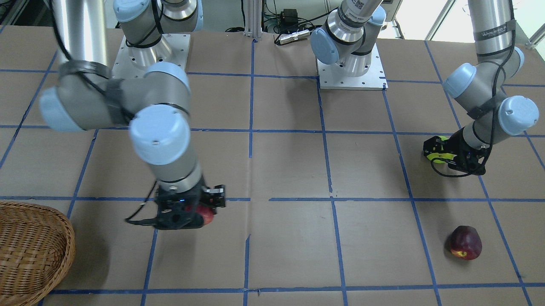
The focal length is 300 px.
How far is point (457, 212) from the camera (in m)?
0.864
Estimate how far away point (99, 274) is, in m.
0.739
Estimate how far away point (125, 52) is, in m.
1.096
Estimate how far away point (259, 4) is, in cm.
109.3
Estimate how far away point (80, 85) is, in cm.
46.2
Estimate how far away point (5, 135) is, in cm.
91.7
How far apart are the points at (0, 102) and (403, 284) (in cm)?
135.7
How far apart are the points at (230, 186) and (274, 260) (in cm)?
24.4
